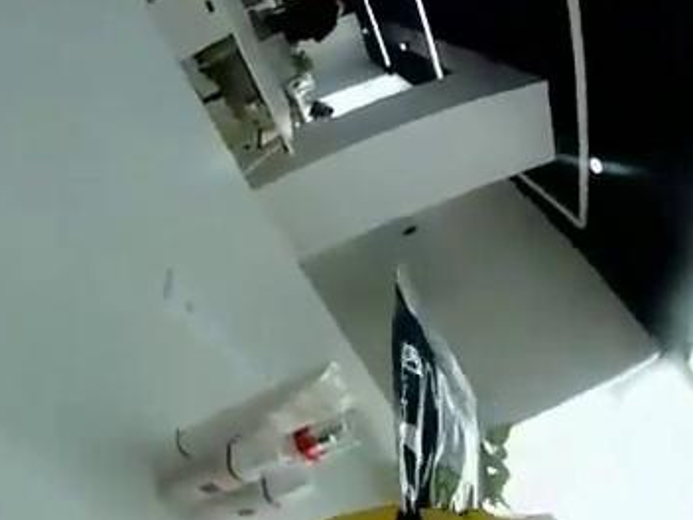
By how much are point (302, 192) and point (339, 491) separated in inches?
90.14

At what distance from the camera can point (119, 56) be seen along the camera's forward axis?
0.531 metres

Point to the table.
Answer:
(6, 320)

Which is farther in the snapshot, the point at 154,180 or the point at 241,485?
the point at 154,180

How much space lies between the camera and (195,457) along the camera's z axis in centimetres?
28.4

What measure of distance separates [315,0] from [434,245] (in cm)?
265.5

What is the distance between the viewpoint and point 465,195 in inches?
149.11

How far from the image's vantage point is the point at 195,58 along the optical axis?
2852 millimetres

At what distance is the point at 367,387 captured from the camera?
1387 millimetres

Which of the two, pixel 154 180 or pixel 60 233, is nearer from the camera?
pixel 60 233

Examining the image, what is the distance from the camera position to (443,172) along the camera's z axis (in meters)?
2.828

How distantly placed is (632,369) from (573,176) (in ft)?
5.057

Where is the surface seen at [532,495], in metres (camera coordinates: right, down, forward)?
(1.057, 1.356, 1.961)

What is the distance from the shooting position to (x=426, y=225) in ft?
11.973

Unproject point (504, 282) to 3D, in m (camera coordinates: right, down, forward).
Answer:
(1.203, 0.157, 3.016)

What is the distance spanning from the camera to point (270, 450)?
0.280 m

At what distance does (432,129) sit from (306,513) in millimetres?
2540

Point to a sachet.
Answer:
(426,398)

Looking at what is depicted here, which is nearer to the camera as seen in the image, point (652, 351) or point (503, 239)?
point (652, 351)
